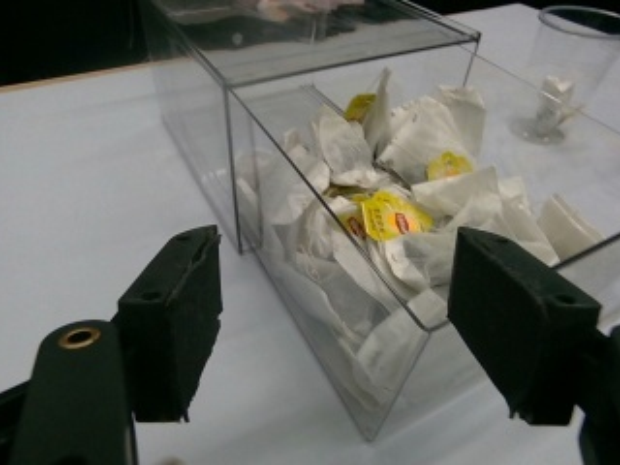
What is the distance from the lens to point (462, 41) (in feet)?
0.777

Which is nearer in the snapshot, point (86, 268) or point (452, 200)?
point (452, 200)

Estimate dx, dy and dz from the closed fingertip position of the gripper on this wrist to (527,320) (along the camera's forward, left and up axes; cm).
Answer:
(-4.4, -3.0, -0.7)

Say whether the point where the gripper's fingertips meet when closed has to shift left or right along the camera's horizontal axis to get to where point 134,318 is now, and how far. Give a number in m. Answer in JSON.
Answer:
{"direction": "left", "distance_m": 0.032}

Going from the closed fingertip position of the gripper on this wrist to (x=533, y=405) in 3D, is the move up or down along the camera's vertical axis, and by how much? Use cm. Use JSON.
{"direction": "down", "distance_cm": 2.1}

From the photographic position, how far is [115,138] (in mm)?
350

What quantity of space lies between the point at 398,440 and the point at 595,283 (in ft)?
0.343

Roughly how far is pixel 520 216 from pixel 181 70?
20.6cm

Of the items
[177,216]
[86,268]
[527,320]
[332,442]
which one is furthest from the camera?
[177,216]

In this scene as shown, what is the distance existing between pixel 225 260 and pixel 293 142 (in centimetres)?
8.4

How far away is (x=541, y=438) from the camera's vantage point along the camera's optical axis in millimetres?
192

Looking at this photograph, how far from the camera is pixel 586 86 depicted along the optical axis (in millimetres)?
338

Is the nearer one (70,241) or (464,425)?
(464,425)

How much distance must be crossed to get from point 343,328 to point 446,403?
0.242 feet

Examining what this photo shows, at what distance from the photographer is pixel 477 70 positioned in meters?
0.240

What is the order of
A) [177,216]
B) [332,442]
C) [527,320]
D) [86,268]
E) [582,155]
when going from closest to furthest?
1. [527,320]
2. [332,442]
3. [582,155]
4. [86,268]
5. [177,216]

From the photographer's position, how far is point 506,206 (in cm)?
21.1

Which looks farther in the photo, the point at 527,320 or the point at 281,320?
the point at 281,320

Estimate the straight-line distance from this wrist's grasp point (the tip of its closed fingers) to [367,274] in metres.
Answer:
0.025

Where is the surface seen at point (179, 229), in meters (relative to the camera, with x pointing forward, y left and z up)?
(0.277, 0.087, 0.002)

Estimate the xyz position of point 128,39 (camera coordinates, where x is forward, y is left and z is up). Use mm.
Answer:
(1679, 739, 786)

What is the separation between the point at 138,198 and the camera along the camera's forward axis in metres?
0.297

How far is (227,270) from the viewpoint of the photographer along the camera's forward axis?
254 mm

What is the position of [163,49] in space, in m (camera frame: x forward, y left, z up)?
(0.279, 0.099, 0.123)

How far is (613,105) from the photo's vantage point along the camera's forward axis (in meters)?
0.437

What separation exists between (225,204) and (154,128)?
157 millimetres
